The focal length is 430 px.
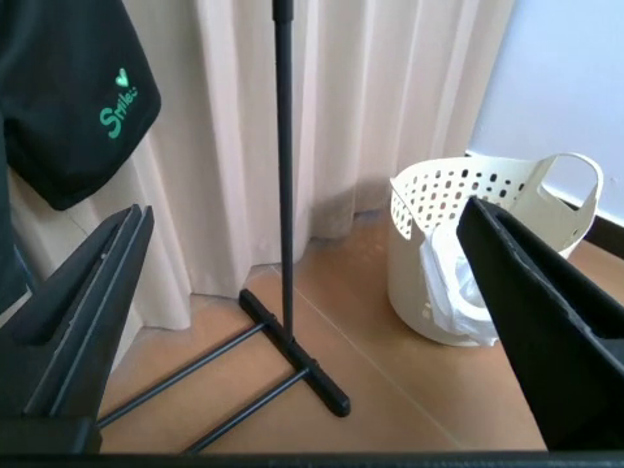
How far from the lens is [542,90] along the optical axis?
130.6 cm

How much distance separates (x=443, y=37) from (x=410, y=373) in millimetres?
853

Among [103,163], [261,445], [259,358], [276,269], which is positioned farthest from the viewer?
[276,269]

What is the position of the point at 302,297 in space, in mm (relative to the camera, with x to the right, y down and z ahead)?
(-32, 171, 1172)

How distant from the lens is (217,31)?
2.334 ft

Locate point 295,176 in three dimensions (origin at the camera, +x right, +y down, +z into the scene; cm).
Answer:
(-4.4, -13.9, 102.3)

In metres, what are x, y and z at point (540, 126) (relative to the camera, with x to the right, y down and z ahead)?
(0.683, -0.325, 1.358)

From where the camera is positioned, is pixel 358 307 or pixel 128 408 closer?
pixel 128 408

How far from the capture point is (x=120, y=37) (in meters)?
0.549

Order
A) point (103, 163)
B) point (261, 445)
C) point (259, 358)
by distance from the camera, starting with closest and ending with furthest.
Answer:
point (103, 163)
point (261, 445)
point (259, 358)

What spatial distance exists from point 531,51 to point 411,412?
1.057 m

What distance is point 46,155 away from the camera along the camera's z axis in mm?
451

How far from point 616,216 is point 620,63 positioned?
42.2 cm

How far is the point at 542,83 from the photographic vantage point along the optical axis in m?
1.298

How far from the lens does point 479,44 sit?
1280mm

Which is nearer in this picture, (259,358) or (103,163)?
(103,163)

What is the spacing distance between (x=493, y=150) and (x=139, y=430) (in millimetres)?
1358

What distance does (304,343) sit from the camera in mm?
1057

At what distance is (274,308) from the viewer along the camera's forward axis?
112.8 cm

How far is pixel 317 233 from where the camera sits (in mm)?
1295

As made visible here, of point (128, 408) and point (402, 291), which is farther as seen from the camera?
point (402, 291)

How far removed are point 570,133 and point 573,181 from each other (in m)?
0.147

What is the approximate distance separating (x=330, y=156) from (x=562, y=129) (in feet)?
2.347
